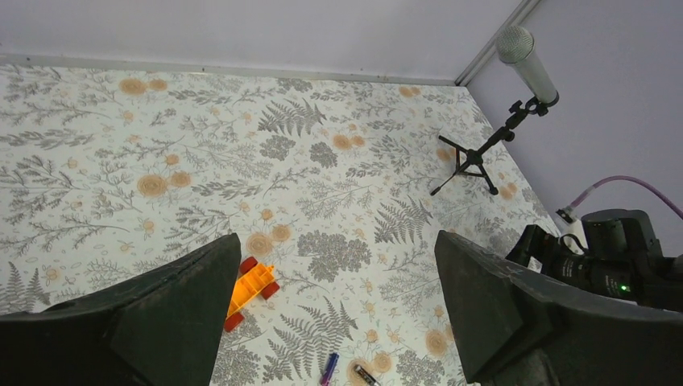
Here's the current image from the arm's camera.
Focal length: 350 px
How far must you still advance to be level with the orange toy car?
135 millimetres.
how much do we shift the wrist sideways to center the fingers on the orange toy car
Left by 118 millimetres.
